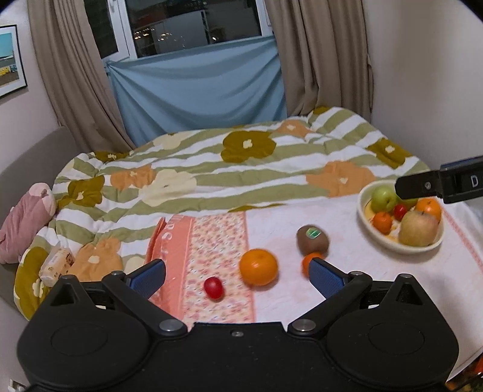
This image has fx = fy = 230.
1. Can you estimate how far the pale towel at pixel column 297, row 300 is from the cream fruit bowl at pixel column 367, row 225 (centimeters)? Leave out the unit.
17.5
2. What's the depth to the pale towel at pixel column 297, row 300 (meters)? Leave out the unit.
0.299
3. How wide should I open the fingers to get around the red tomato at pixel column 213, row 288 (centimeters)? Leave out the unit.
2.8
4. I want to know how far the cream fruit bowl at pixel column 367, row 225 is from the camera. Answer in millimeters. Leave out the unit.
339
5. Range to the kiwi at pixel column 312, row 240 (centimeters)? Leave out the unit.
33.5
